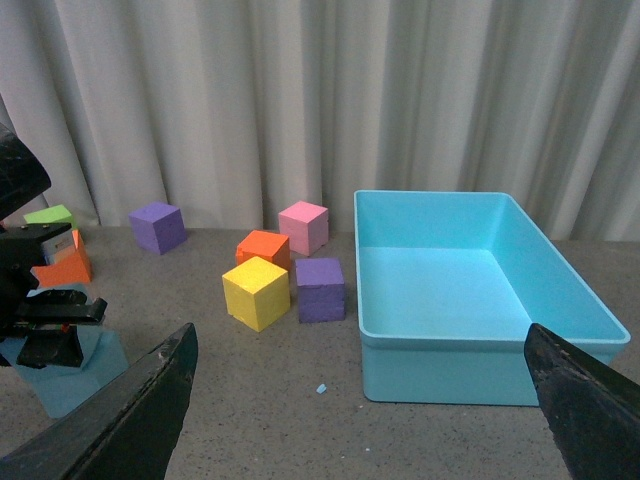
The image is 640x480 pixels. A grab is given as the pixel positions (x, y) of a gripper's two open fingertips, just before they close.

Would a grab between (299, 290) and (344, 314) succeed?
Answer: No

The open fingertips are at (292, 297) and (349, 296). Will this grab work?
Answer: Yes

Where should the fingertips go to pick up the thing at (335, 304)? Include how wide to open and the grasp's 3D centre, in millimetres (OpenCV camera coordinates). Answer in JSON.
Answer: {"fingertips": [[290, 303], [346, 280]], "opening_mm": 86, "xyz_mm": [-1, 60, 516]}

